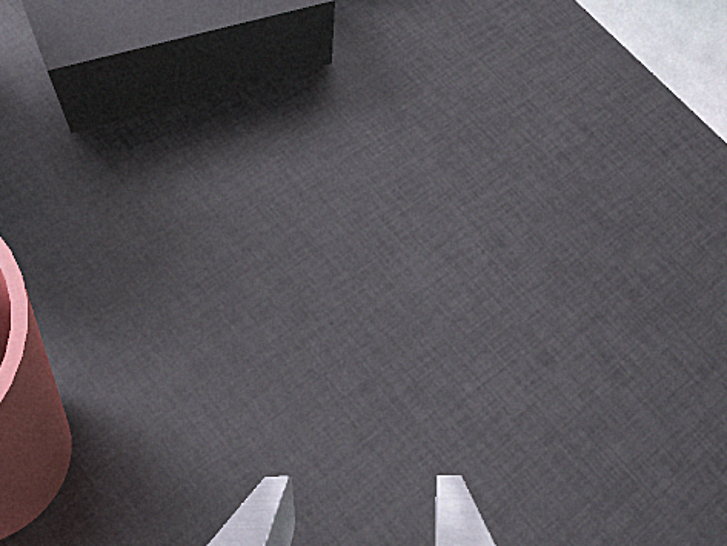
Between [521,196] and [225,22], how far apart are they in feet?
0.360

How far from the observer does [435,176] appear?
0.968 ft

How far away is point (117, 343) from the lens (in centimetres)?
26.1

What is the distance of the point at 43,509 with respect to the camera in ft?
0.780

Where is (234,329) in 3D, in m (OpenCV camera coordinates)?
(-0.038, 0.017, 0.265)

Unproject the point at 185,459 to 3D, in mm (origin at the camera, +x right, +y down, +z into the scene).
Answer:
(-49, 52, 246)

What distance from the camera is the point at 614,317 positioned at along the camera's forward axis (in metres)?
0.275

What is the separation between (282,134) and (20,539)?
0.477ft

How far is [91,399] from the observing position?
25.3 cm

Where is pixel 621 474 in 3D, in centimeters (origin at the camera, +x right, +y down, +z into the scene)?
(7.6, 5.9, 25.2)

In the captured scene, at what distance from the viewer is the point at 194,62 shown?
28.6 cm

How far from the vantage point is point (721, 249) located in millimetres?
290

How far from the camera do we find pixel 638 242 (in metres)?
0.289

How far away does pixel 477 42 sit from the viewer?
1.060ft
